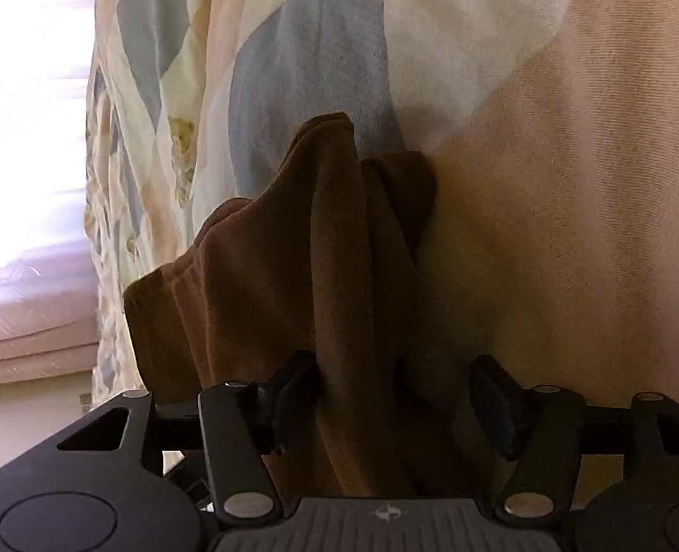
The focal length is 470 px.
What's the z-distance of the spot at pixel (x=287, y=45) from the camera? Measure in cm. 20.2
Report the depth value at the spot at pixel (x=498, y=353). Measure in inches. 5.3
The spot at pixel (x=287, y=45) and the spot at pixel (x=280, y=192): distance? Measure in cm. 10.9
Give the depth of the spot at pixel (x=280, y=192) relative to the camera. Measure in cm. 13.2
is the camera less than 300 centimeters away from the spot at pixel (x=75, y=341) Yes.
